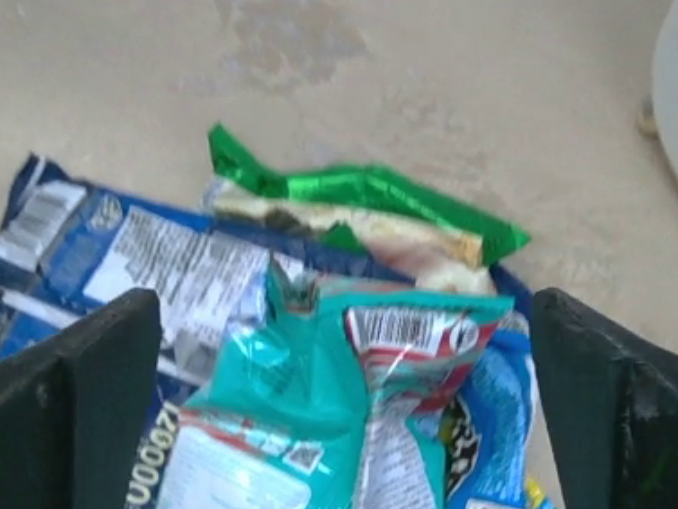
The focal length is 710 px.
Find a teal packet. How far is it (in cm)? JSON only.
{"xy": [304, 493], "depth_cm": 24.5}
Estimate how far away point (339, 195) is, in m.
0.36
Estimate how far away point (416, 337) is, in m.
0.25
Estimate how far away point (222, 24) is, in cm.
42.8
